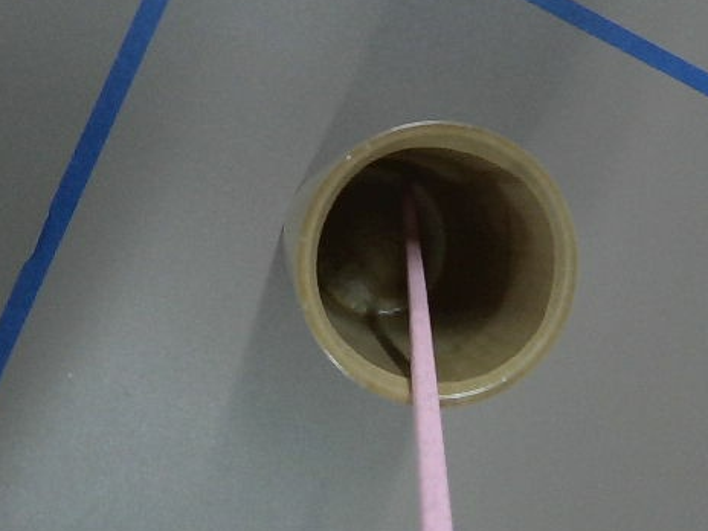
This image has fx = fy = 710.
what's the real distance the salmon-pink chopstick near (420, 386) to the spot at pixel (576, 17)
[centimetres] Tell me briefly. Somewhere around 22.4 centimeters.
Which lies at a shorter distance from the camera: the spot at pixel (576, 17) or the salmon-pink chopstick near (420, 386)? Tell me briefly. It looks like the salmon-pink chopstick near (420, 386) is nearer.
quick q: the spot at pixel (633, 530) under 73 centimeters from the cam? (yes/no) Yes.
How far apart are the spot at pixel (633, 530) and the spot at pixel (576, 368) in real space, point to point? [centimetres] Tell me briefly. The distance is about 9.0 centimeters.
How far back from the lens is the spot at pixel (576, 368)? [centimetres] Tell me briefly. I'd estimate 34.3 centimeters.
